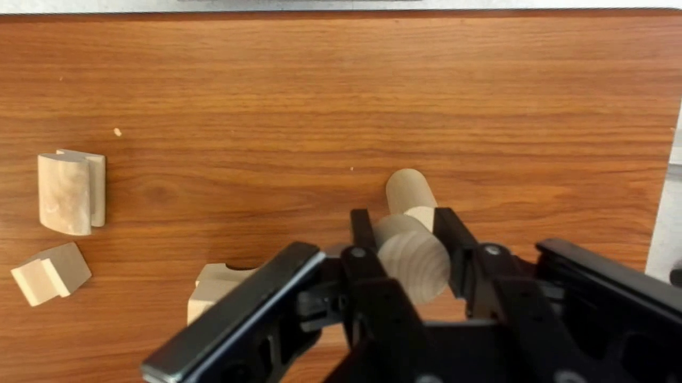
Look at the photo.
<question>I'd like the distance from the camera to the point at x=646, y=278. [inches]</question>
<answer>4.5 inches</answer>
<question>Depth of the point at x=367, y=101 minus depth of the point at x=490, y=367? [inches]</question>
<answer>7.5 inches</answer>
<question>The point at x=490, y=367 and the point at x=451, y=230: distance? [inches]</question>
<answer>2.7 inches</answer>
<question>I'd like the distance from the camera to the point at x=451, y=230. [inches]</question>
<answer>5.9 inches</answer>
